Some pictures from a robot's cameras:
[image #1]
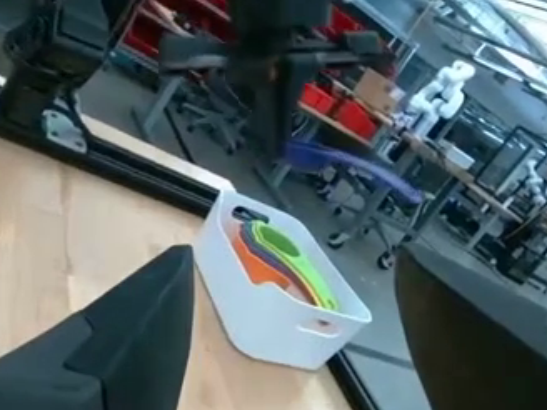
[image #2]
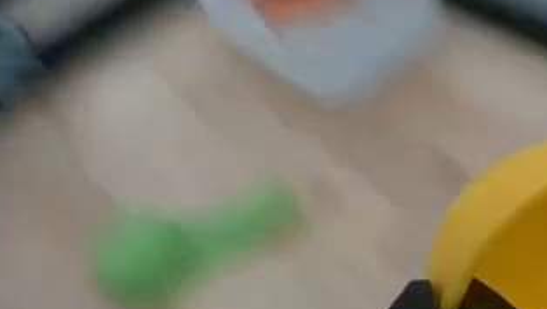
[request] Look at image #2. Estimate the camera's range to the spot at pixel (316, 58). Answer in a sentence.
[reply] The distance between the lens and the spot at pixel (316, 58) is 388 millimetres.
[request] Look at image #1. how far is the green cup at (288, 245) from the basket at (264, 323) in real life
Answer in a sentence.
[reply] The vector from the basket at (264, 323) to the green cup at (288, 245) has a length of 126 millimetres.
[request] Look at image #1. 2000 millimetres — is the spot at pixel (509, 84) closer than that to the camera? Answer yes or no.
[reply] no
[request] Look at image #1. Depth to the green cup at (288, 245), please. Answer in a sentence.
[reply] The camera is separated from the green cup at (288, 245) by 608 millimetres.
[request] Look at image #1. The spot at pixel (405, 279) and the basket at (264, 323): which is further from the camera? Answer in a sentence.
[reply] Of the spot at pixel (405, 279) and the basket at (264, 323), the one sitting further away is the basket at (264, 323).
